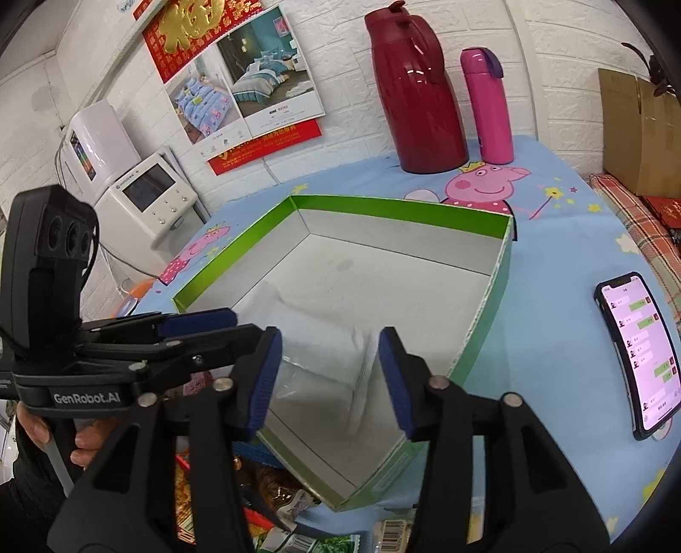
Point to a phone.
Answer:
[637,353]

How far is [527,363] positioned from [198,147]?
2.623 ft

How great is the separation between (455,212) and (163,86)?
2.636ft

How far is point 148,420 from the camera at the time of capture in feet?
0.172

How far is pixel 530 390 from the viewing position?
121 mm

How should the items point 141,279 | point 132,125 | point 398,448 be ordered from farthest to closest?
point 141,279, point 132,125, point 398,448

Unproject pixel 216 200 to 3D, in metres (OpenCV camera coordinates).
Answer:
(-0.358, -0.214, 0.762)

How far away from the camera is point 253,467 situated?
0.136 meters

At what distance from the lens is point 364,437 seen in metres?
0.150

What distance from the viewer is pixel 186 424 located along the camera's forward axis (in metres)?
0.060

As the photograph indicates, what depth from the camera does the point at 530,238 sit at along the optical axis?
21.2 cm

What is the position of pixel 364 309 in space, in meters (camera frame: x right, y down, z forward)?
(0.033, 0.039, 0.239)

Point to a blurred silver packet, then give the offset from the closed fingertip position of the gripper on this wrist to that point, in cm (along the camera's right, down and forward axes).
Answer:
[324, 366], offset (-0.5, 4.4, 7.2)

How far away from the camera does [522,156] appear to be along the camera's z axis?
0.331 m

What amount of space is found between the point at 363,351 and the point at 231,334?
11.9cm

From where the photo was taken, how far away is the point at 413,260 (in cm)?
25.9

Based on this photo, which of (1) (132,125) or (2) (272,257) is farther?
(1) (132,125)

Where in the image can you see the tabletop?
(553, 331)

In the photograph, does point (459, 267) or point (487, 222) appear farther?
point (459, 267)

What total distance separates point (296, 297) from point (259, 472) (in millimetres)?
189
